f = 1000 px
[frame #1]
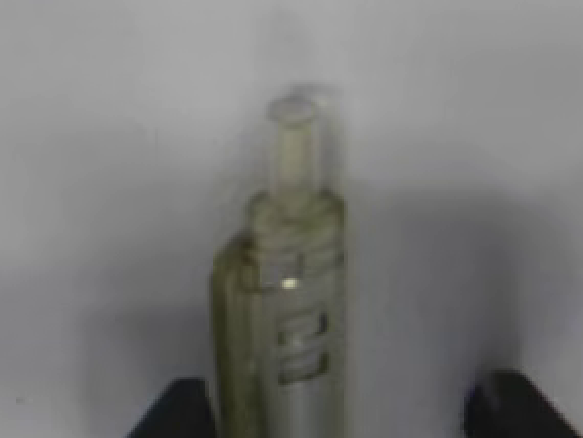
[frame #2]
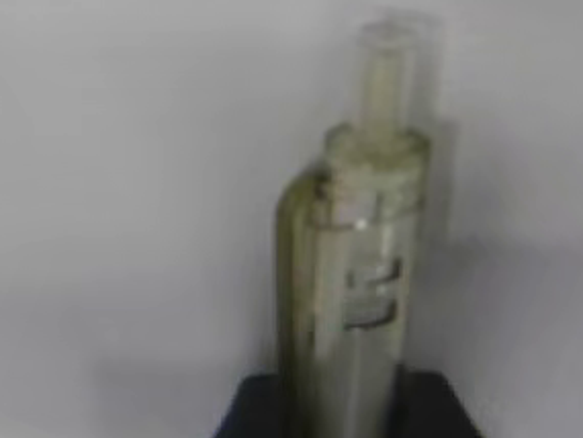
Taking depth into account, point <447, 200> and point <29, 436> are 6 centimeters apart.
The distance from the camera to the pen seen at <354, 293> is 10 centimeters.
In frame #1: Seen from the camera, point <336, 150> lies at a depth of 11 centimeters.
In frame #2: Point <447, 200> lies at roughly 11 centimeters from the camera.
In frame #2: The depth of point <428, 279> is 11 centimeters.
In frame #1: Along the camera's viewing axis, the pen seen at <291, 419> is 11 centimeters out.
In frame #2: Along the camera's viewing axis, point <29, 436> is 13 centimeters out.
